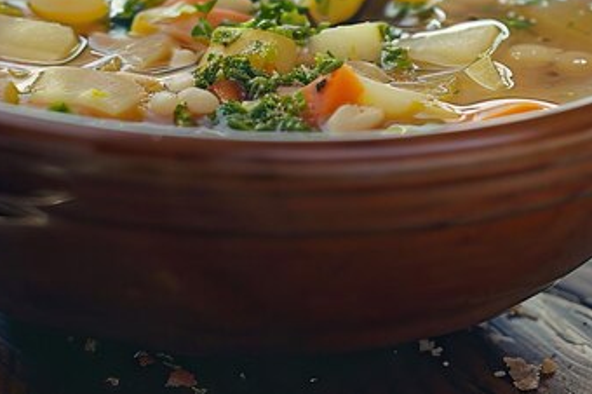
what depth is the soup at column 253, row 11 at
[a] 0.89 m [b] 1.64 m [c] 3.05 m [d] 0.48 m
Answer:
d
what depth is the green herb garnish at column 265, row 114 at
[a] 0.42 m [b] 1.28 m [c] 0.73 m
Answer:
a
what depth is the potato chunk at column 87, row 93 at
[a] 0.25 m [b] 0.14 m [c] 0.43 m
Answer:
c
